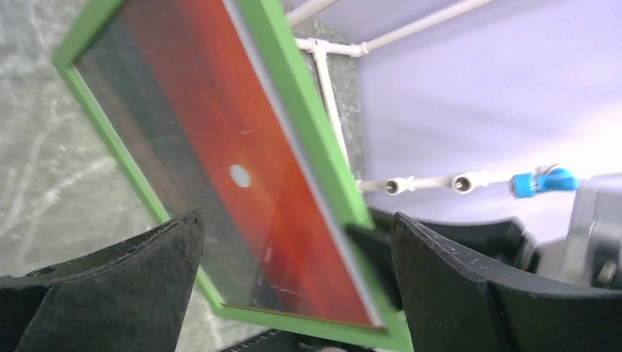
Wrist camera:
d_depth(the point at x=89, y=149, the point at x=408, y=224) ... 11.5 in
the point at x=344, y=35 camera range ... 35.7 in
range to the point at x=277, y=331 ... 23.8 in
